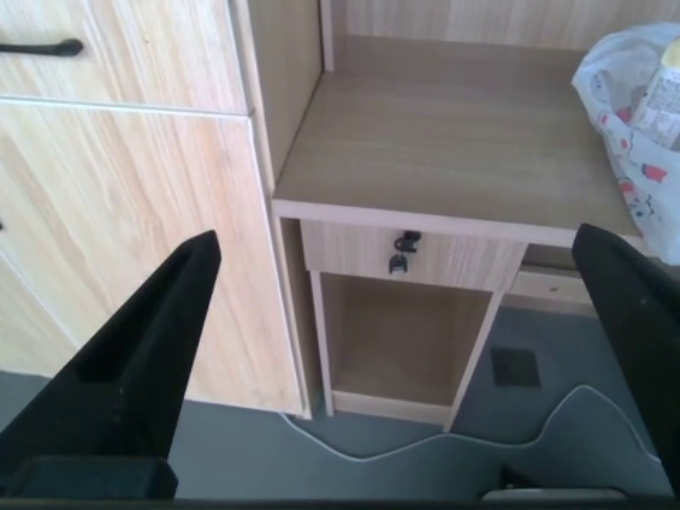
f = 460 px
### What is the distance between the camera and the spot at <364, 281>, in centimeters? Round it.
Maybe 108 centimeters.

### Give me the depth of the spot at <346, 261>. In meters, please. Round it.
0.61 meters or so.

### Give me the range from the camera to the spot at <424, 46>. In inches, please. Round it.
That's 30 inches.

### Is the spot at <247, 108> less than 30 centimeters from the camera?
No

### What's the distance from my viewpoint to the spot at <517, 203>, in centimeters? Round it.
The camera is 54 centimeters from the spot at <517, 203>.

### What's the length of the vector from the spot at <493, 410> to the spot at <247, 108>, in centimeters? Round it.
It comes to 82 centimeters.

